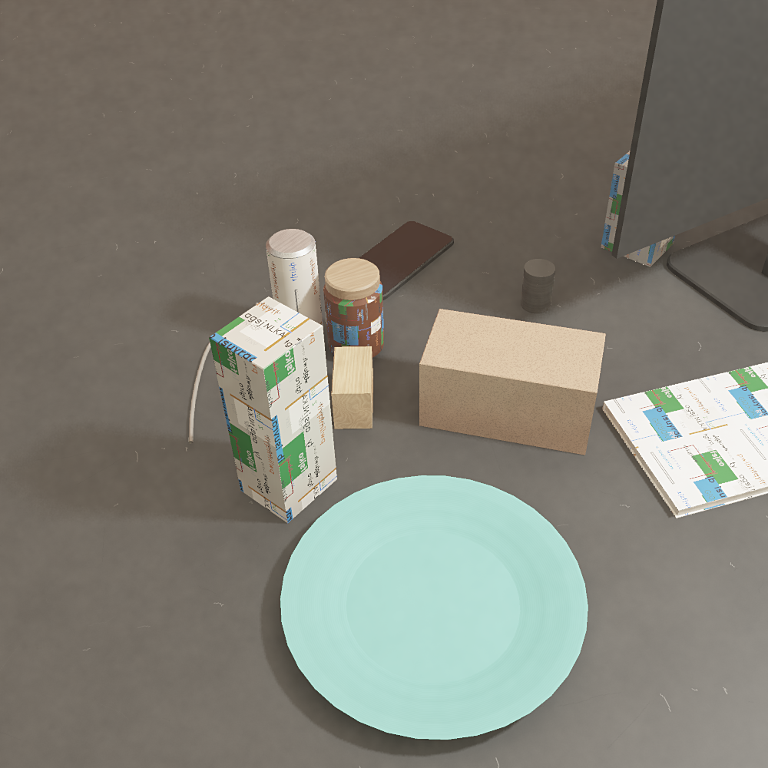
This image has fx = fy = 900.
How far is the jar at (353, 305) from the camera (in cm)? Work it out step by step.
True size ≈ 9.6 cm
Edge pixels: (352, 258), (354, 345)
Size in pixels = √((354 - 352)² + (345 - 258)²) = 87 px
Depth = focal length · true size / size in pixels = 900 · 9.6 / 87 = 99.3 cm
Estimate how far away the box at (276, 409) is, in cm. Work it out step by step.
True size ≈ 9.5 cm
Edge pixels: (226, 420), (329, 399)
Size in pixels = √((329 - 226)² + (420 - 399)²) = 105 px
Depth = focal length · true size / size in pixels = 900 · 9.5 / 105 = 81.4 cm
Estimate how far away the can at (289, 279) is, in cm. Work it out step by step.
True size ≈ 5.2 cm
Edge pixels: (270, 281), (318, 277)
Size in pixels = √((318 - 270)² + (281 - 277)²) = 48 px
Depth = focal length · true size / size in pixels = 900 · 5.2 / 48 = 97.5 cm
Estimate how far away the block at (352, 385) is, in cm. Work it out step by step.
True size ≈ 8.6 cm
Edge pixels: (352, 347), (352, 428)
Size in pixels = 428 - 347 = 81 px
Depth = focal length · true size / size in pixels = 900 · 8.6 / 81 = 95.6 cm
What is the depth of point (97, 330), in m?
1.077
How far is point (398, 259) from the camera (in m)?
1.151
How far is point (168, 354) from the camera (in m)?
1.042
